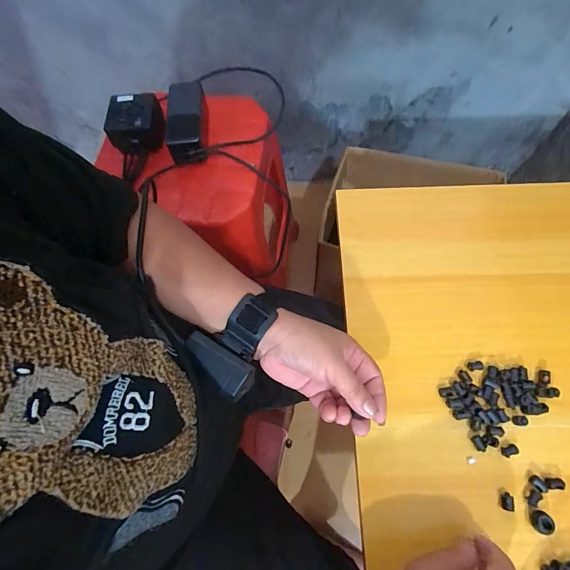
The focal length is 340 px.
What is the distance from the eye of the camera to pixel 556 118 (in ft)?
2.711

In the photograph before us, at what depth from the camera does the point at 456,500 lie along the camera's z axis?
31.6 centimetres

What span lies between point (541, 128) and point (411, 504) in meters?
0.953

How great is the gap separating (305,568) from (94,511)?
24.8cm

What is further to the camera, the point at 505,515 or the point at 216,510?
the point at 216,510

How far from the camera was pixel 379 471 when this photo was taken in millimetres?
325

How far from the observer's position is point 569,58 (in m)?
0.744

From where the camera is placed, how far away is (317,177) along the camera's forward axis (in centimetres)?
103.3

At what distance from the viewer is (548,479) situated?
31.6cm

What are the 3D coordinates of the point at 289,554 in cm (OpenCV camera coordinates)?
(0.5, 29.2, 36.6)

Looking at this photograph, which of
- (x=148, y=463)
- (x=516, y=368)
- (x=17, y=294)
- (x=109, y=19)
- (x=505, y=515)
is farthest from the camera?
(x=109, y=19)

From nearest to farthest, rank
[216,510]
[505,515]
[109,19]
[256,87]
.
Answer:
[505,515]
[216,510]
[256,87]
[109,19]

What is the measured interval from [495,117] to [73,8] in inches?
38.30

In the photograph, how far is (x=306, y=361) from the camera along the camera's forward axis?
29.2cm

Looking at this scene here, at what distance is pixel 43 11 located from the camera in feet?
2.173

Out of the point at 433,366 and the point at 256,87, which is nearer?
the point at 433,366

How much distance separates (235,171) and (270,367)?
1.120 feet

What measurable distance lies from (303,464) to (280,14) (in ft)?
3.212

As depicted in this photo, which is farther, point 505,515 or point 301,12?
point 301,12

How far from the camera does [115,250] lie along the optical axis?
30.6 cm

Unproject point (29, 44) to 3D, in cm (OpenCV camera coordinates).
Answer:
(-52.6, -49.7, 69.7)

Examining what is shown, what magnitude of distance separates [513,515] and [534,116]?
0.913 meters

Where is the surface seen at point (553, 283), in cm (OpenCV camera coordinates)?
(31.3, -0.2, 39.4)
